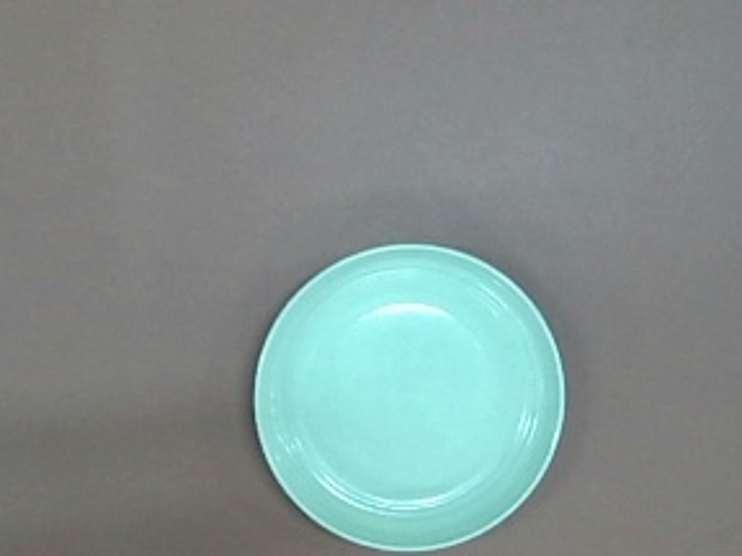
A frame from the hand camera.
I need the width of the plate seen at <408, 369>.
a) 0.425 meters
b) 0.197 meters
=> b) 0.197 meters
Work out how far the plate seen at <408, 369> is from the camera's viewpoint.
a) 0.452 meters
b) 0.654 meters
=> b) 0.654 meters
